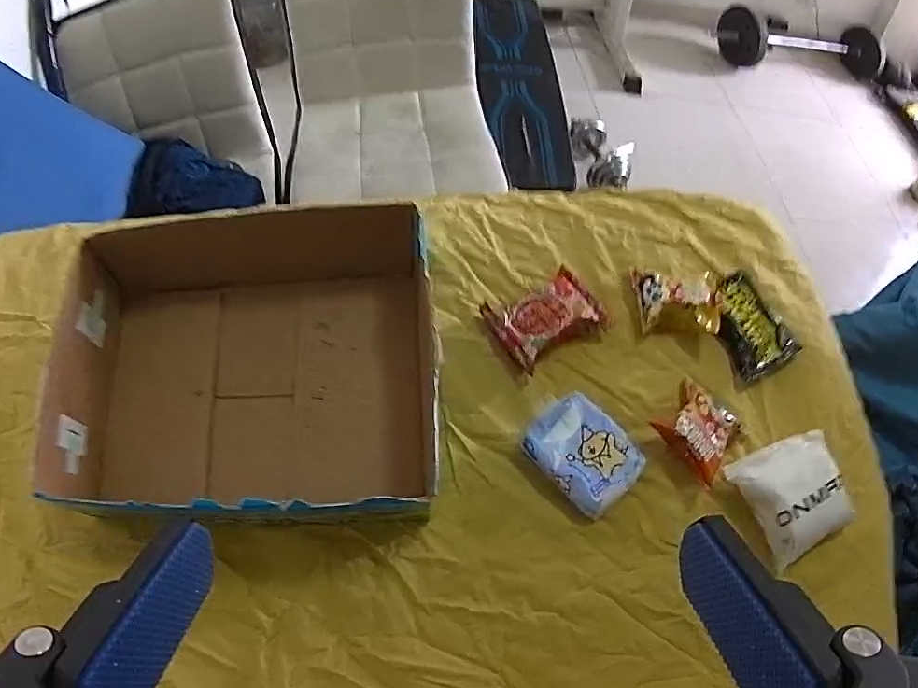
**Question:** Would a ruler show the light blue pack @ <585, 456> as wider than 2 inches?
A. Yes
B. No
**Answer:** A

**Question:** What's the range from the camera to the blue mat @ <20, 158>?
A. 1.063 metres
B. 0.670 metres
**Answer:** B

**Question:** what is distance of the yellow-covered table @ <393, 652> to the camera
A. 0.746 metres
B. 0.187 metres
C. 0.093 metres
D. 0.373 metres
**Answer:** D

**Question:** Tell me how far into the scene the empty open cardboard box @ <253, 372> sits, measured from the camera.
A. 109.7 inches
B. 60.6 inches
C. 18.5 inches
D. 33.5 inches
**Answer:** C

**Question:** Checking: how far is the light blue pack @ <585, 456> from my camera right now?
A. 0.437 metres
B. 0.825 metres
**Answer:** A

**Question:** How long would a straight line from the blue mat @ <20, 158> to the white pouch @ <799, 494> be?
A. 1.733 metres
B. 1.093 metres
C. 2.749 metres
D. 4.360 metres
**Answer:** B

